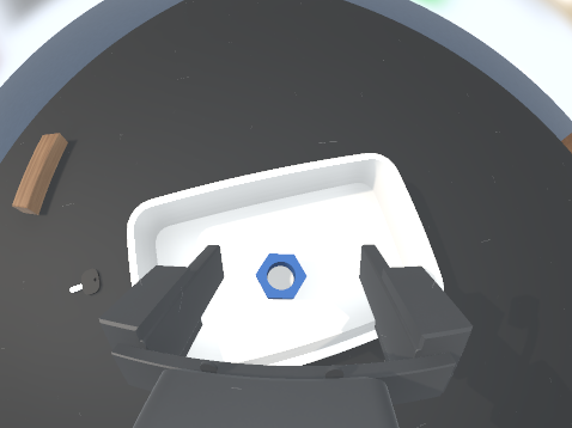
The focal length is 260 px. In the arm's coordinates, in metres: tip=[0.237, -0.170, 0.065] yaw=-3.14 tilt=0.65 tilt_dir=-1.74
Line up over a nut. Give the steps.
Nut: pixel (280, 260)
Spot straight below the gripper: (283, 282)
Offset right in the picture ≈ -0.004 m
Offset up in the picture ≈ 0.017 m
Picture right, in the arm's axes = (cos(yaw), sin(yaw)) = (cos(-3.14), sin(-3.14)) = (-1.000, -0.002)
Picture up, in the arm's axes = (-sin(yaw), cos(yaw)) = (0.002, -1.000)
Move = offset right × picture right + offset up × picture up = -0.004 × (-1.000, -0.002) + 0.017 × (0.002, -1.000) = (0.004, -0.017) m
Goal = tip + move = (0.237, -0.170) + (0.004, -0.017) = (0.241, -0.187) m
Length of the move = √(0.004² + (-0.017)²) = 0.017 m
Lined up before moving (within 0.02 m)? 0.017 < 0.02, so yes
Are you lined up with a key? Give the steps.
Key: pixel (89, 282)
Spot straight below the gripper: (283, 282)
Offset right in the picture ≈ -0.213 m
Offset up in the picture ≈ -0.018 m
Picture right, in the arm's axes = (cos(yaw), sin(yaw)) = (cos(-3.14), sin(-3.14)) = (-1.000, -0.002)
Picture up, in the arm's axes = (-sin(yaw), cos(yaw)) = (0.002, -1.000)
Move = offset right × picture right + offset up × picture up = -0.213 × (-1.000, -0.002) + (-0.018) × (0.002, -1.000) = (0.213, 0.018) m
Goal = tip + move = (0.237, -0.170) + (0.213, 0.018) = (0.450, -0.152) m
Length of the move = √(0.213² + 0.018²) = 0.214 m
Lined up (within 0.02 m)? 0.214 ≥ 0.02, so no
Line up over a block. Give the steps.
Block: pixel (40, 173)
Spot straight below the gripper: (283, 282)
Offset right in the picture ≈ -0.338 m
Offset up in the picture ≈ 0.107 m
Picture right, in the arm's axes = (cos(yaw), sin(yaw)) = (cos(-3.14), sin(-3.14)) = (-1.000, -0.002)
Picture up, in the arm's axes = (-sin(yaw), cos(yaw)) = (0.002, -1.000)
Move = offset right × picture right + offset up × picture up = -0.338 × (-1.000, -0.002) + 0.107 × (0.002, -1.000) = (0.338, -0.106) m
Goal = tip + move = (0.237, -0.170) + (0.338, -0.106) = (0.575, -0.276) m
Length of the move = √(0.338² + (-0.106)²) = 0.354 m
Lined up before moving (within 0.02 m)? 0.354 ≥ 0.02, so no
